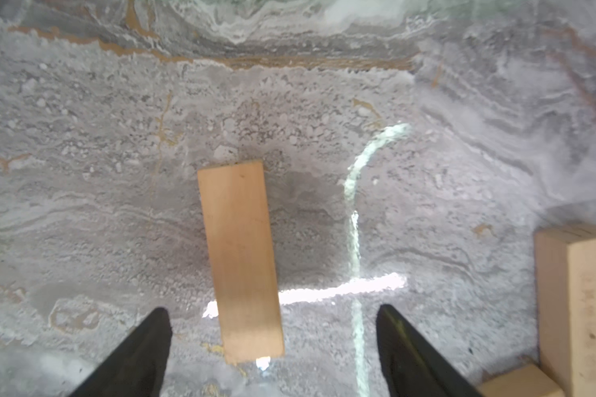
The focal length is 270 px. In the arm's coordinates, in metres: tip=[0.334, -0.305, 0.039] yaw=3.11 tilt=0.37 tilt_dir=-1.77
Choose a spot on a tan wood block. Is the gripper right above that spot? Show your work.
Tan wood block: at (239, 258)
Going straight down, the gripper lands at: (272, 300)
Gap right in the picture ≈ -0.013 m
Gap up in the picture ≈ 0.017 m
Picture right, in the arm's axes = (cos(yaw), sin(yaw)) = (cos(3.11), sin(3.11)) = (-1.000, 0.032)
Picture up, in the arm's axes = (-sin(yaw), cos(yaw)) = (-0.032, -1.000)
Move = gap right * picture right + gap up * picture up = -0.013 * (-1.000, 0.032) + 0.017 * (-0.032, -1.000) = (0.012, -0.017) m
New position = tip + move = (0.334, -0.305) + (0.012, -0.017) = (0.346, -0.322) m
Length of the move = sqrt(0.012^2 + (-0.017)^2) = 0.021 m
Lined up (within 0.02 m)? 0.021 >= 0.02, so no
